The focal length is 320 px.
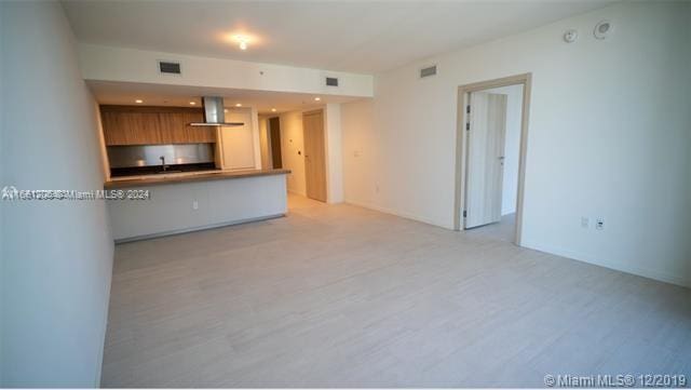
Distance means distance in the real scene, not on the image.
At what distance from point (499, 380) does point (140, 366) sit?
7.03 ft

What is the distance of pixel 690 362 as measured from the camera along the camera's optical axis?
194 cm

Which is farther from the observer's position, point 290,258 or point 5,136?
point 290,258

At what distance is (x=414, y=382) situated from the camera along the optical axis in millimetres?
1825

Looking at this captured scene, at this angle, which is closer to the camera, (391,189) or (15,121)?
(15,121)

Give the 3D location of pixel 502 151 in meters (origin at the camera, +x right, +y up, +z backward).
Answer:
(2.47, 0.68, -5.07)

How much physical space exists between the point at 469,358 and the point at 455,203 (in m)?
3.02

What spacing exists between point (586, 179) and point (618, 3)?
166cm

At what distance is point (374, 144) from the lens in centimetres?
613

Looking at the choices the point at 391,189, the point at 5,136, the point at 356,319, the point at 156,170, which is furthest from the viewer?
the point at 156,170

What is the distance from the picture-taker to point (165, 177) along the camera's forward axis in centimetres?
531

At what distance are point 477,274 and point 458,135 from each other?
215 cm

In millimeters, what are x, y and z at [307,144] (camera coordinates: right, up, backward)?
(-891, 1179, -7500)

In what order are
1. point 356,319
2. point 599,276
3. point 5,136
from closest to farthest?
point 5,136, point 356,319, point 599,276

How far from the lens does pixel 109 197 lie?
4.23m

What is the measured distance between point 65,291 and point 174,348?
2.93ft

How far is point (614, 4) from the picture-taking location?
301cm

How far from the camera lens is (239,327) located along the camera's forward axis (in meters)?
2.41

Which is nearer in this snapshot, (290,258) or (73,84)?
(73,84)

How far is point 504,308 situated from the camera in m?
2.59

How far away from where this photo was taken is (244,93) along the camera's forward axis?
509cm

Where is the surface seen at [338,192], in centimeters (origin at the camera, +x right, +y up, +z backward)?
(-15, 5, -710)

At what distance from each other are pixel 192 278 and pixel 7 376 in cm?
252
